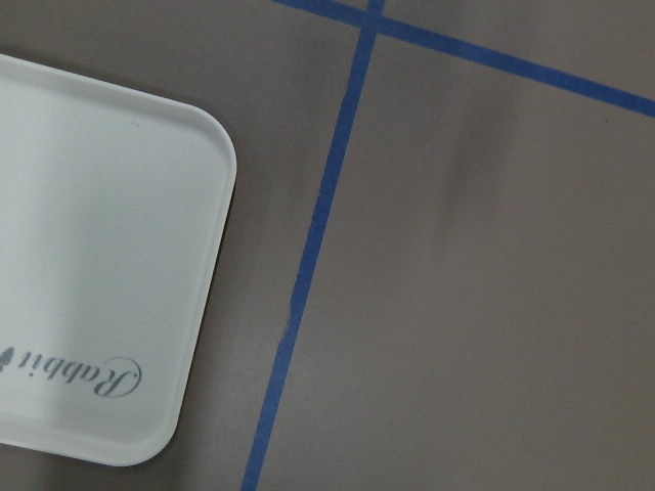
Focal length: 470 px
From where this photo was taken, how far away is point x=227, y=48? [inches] 11 inches
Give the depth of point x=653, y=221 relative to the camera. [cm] 31 centimeters
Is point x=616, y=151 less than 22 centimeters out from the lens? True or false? False
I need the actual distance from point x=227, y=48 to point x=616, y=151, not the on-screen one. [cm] 26 centimeters
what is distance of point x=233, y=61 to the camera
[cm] 29 centimeters
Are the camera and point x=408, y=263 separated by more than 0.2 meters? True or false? True
